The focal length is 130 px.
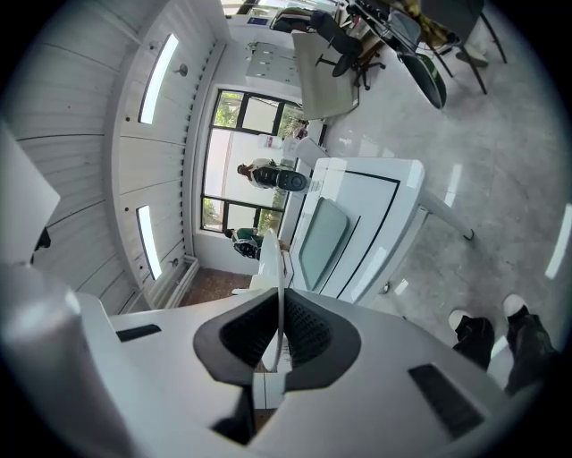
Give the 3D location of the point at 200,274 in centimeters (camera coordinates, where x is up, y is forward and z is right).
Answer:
(-138.2, 342.5, -239.4)

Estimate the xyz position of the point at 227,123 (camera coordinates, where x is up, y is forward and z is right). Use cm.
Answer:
(236.9, 256.8, -130.6)

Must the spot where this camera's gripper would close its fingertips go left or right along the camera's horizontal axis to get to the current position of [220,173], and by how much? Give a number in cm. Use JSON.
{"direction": "left", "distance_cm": 155.6}

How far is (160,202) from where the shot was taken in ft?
6.563

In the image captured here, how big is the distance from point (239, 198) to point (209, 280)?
243.0 centimetres

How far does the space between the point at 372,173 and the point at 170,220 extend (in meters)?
3.448

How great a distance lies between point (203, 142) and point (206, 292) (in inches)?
143.19

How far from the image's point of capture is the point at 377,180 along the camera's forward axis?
28.6cm

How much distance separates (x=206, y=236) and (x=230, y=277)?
137.0 centimetres

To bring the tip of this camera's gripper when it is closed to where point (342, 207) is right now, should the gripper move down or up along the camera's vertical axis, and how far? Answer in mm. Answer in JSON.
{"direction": "up", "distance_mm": 113}

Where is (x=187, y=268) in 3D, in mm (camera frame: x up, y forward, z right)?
(-1246, 3375, -2821)

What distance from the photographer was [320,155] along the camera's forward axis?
824 mm

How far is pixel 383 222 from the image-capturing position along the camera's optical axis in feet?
0.850

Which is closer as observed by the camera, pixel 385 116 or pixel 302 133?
pixel 385 116

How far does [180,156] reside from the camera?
225.0 cm

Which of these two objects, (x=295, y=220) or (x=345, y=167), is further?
(x=295, y=220)

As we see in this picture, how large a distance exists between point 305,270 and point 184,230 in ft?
12.021

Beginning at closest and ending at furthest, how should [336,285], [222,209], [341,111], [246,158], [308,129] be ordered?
[336,285] < [341,111] < [308,129] < [246,158] < [222,209]

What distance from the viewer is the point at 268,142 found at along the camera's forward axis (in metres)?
2.317

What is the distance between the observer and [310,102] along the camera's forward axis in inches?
72.70

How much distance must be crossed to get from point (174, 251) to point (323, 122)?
4564mm

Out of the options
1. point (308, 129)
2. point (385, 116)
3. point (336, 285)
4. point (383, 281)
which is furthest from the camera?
point (308, 129)

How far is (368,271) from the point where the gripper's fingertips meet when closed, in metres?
0.270

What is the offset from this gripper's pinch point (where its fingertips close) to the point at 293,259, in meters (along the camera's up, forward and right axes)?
(-0.158, 0.724, 0.067)

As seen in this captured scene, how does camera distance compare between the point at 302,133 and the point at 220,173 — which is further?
the point at 220,173

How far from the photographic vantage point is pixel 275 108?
258.2cm

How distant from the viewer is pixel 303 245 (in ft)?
2.255
